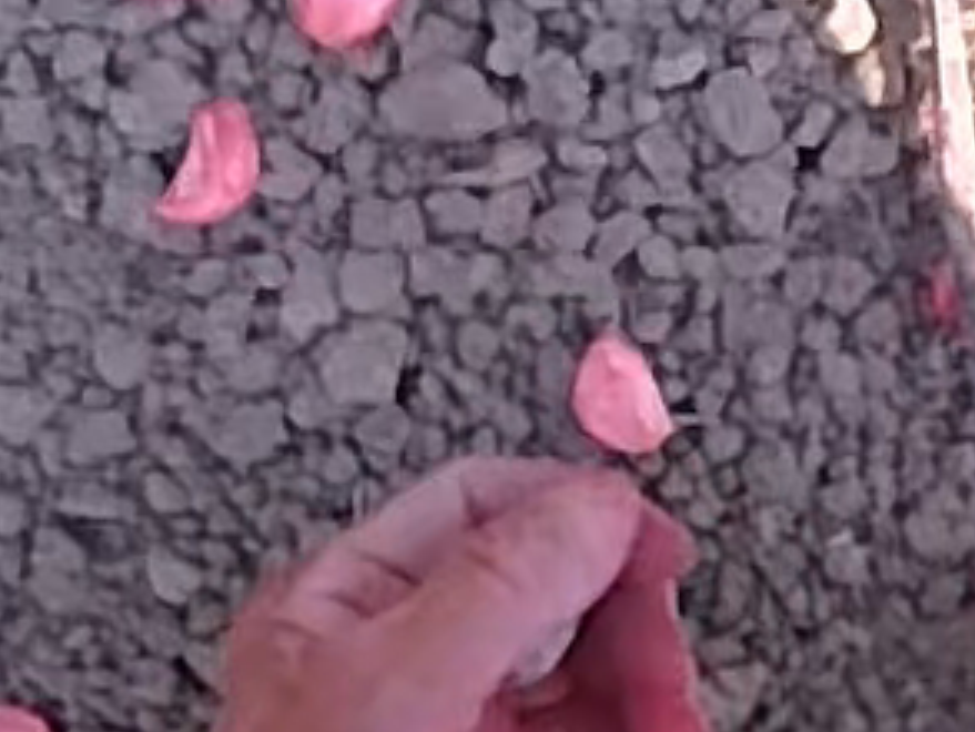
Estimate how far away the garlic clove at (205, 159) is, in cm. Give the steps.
Edge pixels: (240, 101), (190, 229)
Physical size: about 3.1 cm
Size in pixels = sqrt((240 - 190)^2 + (229 - 101)^2) = 137 px
Focal length: about 2000 px
Distance from the camera = focal length * physical size / size in pixels = 2000 * 3.1 / 137 = 45.3 cm
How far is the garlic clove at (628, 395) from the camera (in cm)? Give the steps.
Edge pixels: (621, 333), (621, 457)
Physical size: about 2.8 cm
Size in pixels = 457 - 333 = 124 px
Distance from the camera = focal length * physical size / size in pixels = 2000 * 2.8 / 124 = 45.2 cm
